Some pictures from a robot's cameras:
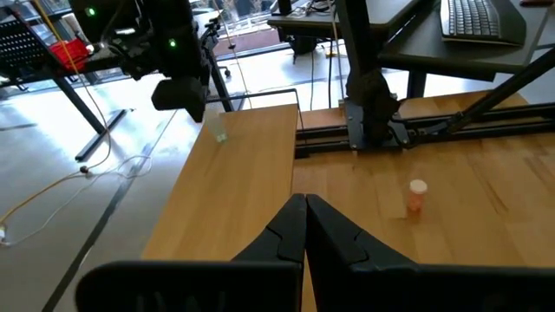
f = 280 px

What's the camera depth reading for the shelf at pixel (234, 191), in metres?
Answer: It's 0.43 metres away.
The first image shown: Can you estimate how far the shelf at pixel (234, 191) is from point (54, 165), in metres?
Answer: My estimate is 3.09 metres.
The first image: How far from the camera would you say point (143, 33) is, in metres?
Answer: I'd estimate 0.38 metres.
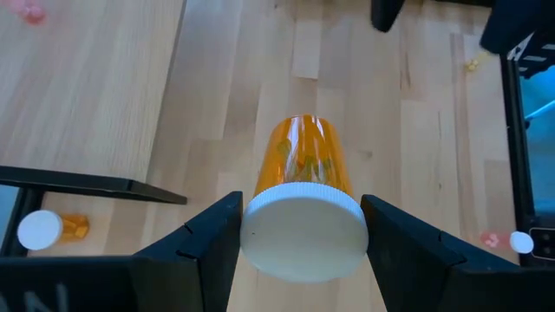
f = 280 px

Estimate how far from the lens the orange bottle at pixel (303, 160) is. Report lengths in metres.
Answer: It's roughly 0.11 metres from the lens.
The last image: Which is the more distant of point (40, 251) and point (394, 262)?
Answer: Point (40, 251), it's more distant.
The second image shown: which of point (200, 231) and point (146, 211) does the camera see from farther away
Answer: Point (146, 211), it's more distant.
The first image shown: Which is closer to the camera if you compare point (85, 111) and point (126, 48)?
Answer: The nearer one is point (126, 48).
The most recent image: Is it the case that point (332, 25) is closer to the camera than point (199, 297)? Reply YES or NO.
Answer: NO.
